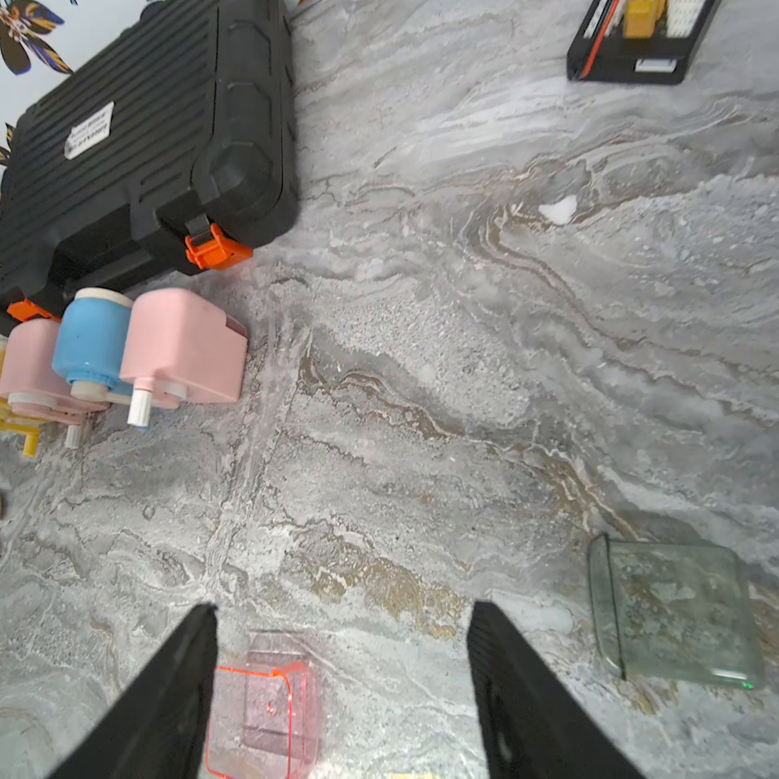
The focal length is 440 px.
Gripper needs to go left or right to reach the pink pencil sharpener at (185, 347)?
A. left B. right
A.
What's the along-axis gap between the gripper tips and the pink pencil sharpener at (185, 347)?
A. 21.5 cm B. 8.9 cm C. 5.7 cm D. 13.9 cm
A.
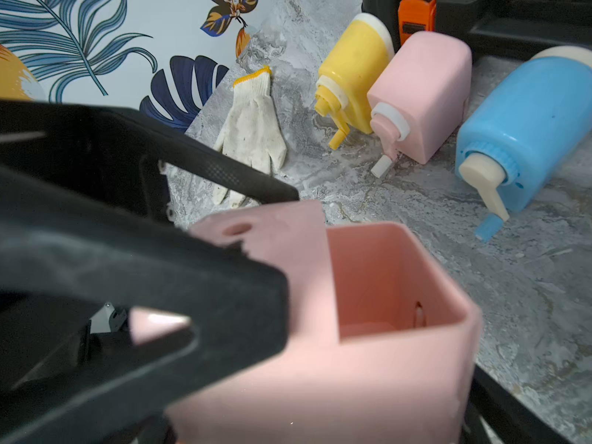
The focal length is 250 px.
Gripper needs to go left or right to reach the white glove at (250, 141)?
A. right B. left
B.
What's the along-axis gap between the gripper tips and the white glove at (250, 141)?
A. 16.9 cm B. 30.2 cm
B.
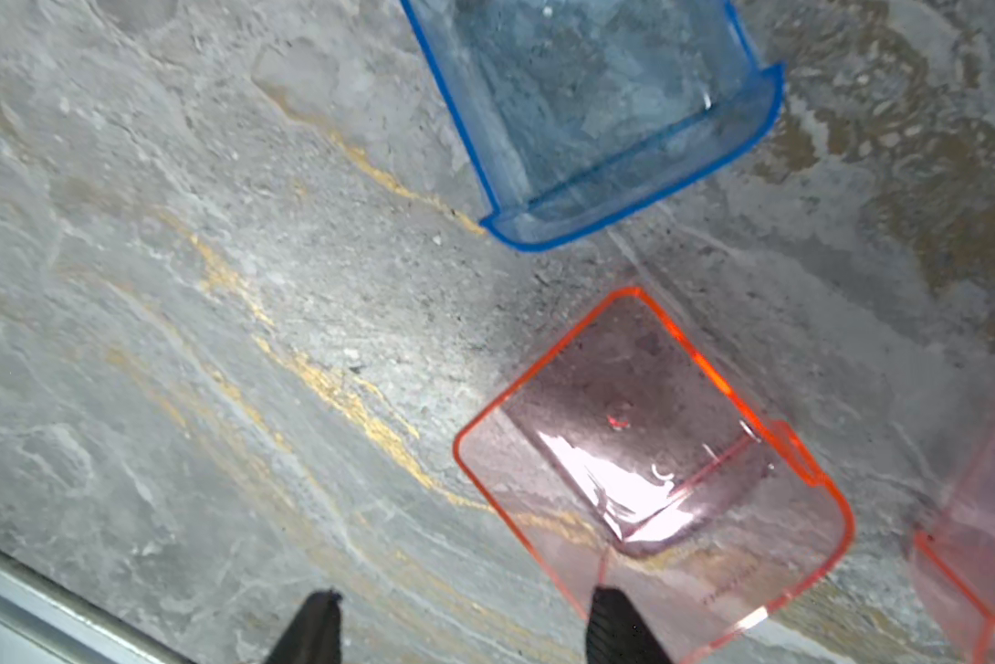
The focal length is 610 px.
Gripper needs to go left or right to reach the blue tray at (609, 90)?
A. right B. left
A.
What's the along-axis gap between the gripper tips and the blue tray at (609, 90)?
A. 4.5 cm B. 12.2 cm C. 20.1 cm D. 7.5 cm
D.
